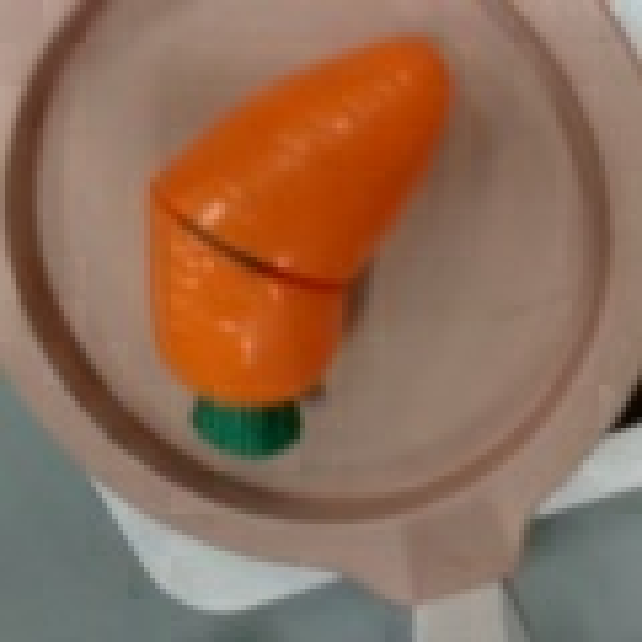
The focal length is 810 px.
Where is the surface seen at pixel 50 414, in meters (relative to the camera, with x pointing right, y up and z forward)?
(-0.063, -0.015, 0.174)

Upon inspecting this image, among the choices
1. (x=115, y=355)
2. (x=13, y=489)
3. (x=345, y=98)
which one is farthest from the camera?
(x=13, y=489)

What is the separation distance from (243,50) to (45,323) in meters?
0.069

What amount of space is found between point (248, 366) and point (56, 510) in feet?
0.450

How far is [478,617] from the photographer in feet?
0.563

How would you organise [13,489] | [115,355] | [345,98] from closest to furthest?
[345,98], [115,355], [13,489]

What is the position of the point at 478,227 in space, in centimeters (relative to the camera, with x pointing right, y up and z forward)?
(2.5, 2.3, 15.5)

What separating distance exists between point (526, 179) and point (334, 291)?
4.2 cm

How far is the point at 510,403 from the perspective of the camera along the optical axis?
0.163 meters

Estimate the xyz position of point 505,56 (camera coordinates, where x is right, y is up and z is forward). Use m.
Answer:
(0.028, 0.050, 0.141)

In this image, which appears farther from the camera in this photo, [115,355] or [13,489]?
[13,489]

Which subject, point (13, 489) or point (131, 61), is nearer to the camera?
point (131, 61)

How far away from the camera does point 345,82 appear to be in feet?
0.423

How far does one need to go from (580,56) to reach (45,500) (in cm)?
19.7

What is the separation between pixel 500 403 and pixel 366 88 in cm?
6.9

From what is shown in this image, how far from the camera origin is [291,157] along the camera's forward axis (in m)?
0.128

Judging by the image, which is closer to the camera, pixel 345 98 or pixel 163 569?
pixel 345 98

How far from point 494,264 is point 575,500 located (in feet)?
0.201

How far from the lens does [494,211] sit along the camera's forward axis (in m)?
0.153

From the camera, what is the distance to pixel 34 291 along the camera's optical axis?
0.547 ft

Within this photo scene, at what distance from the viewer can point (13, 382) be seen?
0.172 m

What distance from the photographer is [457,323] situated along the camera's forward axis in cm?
16.1

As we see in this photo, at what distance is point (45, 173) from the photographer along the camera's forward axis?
0.530ft
